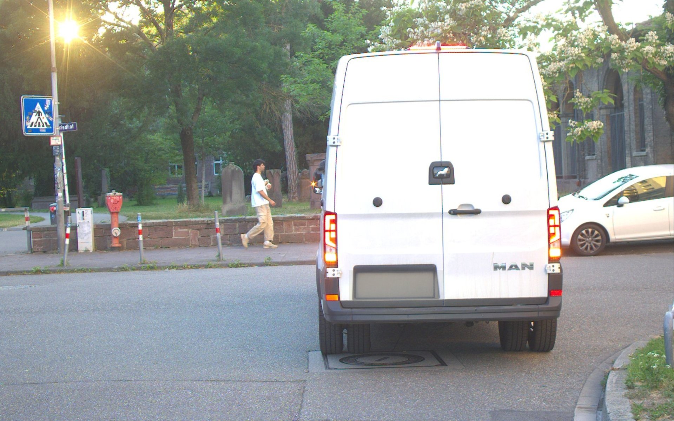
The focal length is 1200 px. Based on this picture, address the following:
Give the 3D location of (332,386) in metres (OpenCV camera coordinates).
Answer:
(-0.02, 1.35, 9.10)

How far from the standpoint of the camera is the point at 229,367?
9.90 metres

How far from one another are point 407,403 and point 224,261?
14.7m

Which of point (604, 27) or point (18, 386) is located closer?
point (18, 386)

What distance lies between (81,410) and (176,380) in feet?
3.86

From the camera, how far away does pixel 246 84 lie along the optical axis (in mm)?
40881

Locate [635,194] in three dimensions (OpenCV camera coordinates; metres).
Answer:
(5.47, -0.20, 21.89)

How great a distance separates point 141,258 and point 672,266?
1076 cm

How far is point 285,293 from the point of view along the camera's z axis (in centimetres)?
1627

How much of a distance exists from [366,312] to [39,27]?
33.6 metres

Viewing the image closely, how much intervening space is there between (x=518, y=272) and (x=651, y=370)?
1500 millimetres

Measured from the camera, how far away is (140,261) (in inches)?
925

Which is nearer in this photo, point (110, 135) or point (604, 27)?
point (604, 27)

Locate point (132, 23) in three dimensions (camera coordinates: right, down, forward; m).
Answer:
(-7.11, -6.40, 42.36)

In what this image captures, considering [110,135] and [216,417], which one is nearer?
[216,417]

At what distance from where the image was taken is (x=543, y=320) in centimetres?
934

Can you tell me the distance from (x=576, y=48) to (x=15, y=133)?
1923 inches

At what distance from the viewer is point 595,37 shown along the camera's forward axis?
22.1m

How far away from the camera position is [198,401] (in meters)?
8.52

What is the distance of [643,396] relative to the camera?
801cm

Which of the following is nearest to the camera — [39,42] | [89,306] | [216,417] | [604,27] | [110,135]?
[216,417]

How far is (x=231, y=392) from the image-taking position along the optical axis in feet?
28.9

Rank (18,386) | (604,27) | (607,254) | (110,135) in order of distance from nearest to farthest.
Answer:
(18,386) < (607,254) < (604,27) < (110,135)
